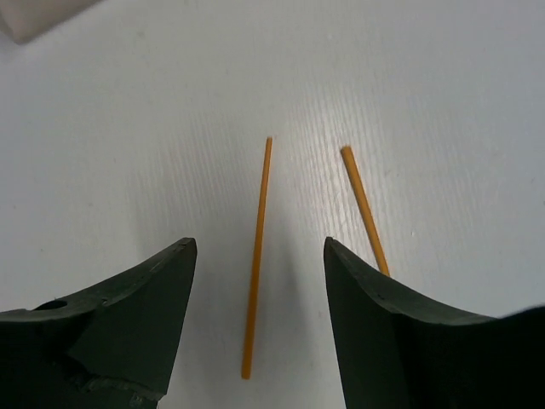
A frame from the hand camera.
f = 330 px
Estimate the camera's range to the thin orange stick near <254, 283>. In cm, please.
26.1 centimeters
Could you tell me how far to the left or right the thin orange stick near <254, 283> is from the fingers? In cm, please.
left 0.8 centimeters
